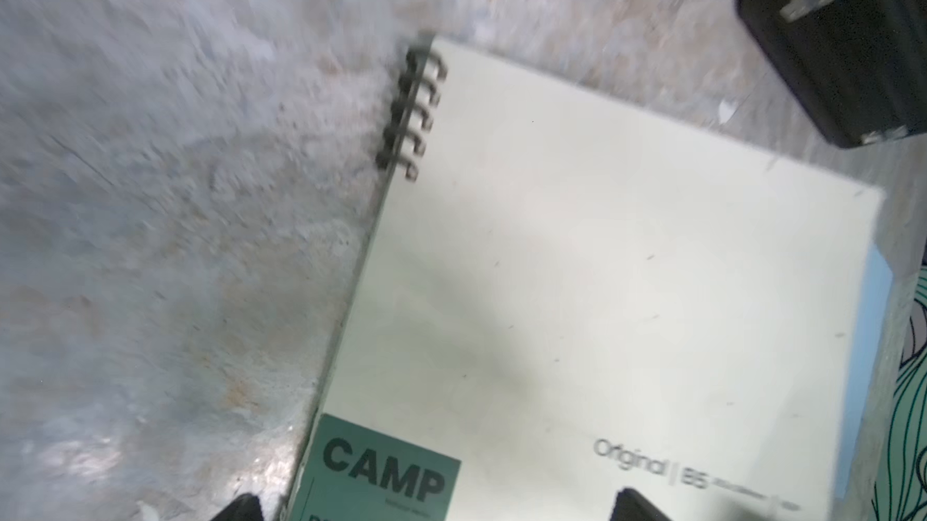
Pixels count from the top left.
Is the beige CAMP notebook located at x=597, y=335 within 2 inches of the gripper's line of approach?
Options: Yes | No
No
